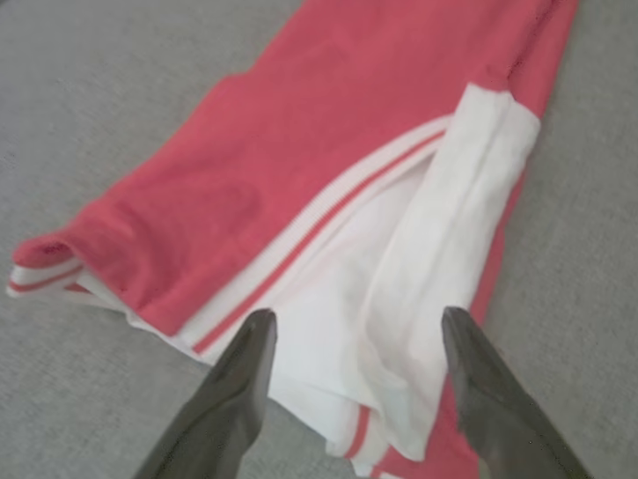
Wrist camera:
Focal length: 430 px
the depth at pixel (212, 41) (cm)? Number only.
22.7
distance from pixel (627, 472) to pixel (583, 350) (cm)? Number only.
4.7
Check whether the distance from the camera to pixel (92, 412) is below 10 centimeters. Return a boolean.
false
